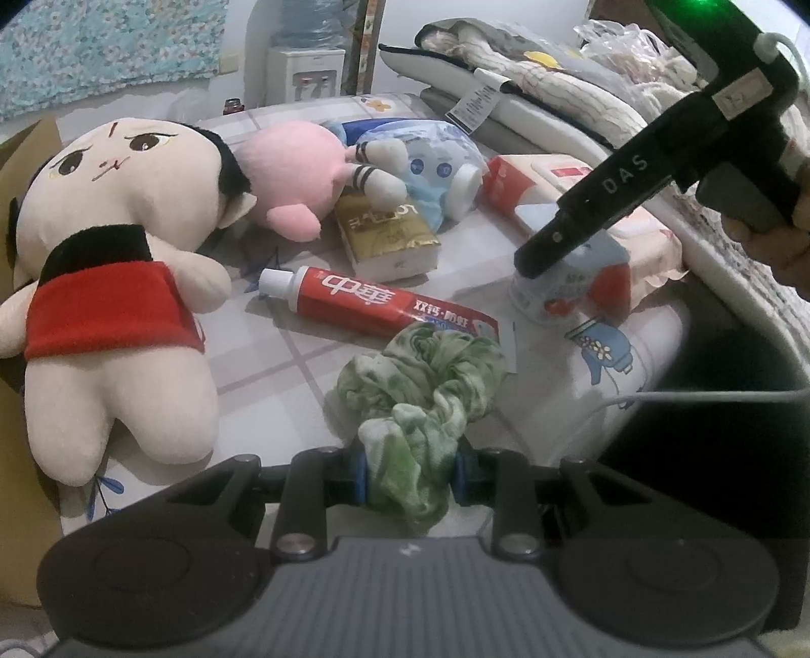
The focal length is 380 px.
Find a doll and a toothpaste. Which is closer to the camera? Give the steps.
Doll: at (112, 263), depth: about 12.3 cm
Toothpaste: at (377, 304), depth: about 20.7 cm
Depths: 12.3 < 20.7
Closer: doll
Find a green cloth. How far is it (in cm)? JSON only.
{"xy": [426, 390], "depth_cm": 14.5}
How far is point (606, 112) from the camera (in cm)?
32.3
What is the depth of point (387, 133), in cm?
27.6
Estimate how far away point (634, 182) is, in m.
0.121
